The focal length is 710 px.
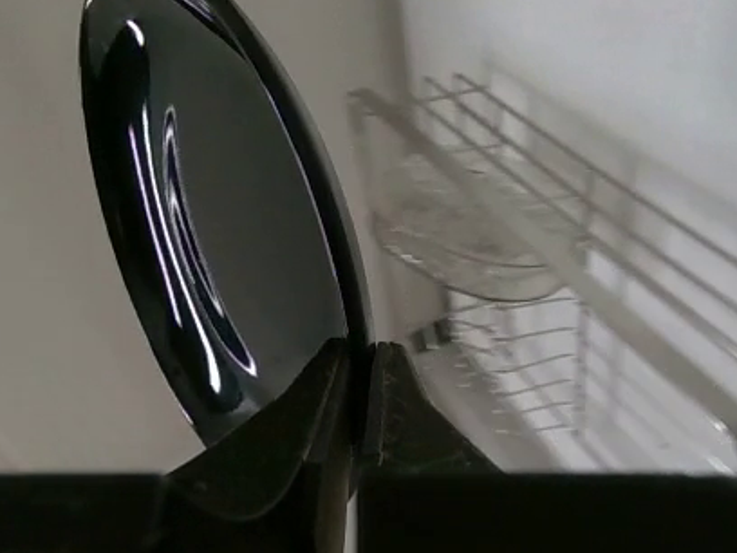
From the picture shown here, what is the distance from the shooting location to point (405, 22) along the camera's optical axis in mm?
676

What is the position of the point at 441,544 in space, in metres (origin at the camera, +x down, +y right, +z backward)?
(0.012, 0.003, -0.031)

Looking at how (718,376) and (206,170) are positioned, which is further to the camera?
(718,376)

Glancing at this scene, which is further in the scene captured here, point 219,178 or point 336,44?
point 336,44

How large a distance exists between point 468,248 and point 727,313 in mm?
155

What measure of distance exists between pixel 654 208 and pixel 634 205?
0.02 meters

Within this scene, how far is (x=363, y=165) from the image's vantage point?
2.526ft

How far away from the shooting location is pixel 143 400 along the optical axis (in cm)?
81.9

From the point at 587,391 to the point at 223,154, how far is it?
1.637ft

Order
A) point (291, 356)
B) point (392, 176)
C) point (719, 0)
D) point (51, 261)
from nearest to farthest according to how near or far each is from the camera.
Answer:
point (291, 356)
point (719, 0)
point (392, 176)
point (51, 261)

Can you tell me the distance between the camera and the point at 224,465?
8.2cm

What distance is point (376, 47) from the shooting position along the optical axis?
699 mm

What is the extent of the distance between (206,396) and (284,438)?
0.471 feet

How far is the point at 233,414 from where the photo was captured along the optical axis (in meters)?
0.22

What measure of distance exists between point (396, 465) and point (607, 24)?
0.39 meters

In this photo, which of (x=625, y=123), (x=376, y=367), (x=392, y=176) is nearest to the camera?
(x=376, y=367)

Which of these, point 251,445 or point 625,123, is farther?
point 625,123

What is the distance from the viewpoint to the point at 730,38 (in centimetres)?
32.6

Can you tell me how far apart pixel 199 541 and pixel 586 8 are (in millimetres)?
436

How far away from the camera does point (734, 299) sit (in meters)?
0.39

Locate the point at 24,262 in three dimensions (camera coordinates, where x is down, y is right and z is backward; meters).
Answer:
(-0.013, -0.320, -0.668)

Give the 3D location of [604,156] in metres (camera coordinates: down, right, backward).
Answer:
(-0.078, 0.154, -0.457)

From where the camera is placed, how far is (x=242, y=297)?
0.20 metres
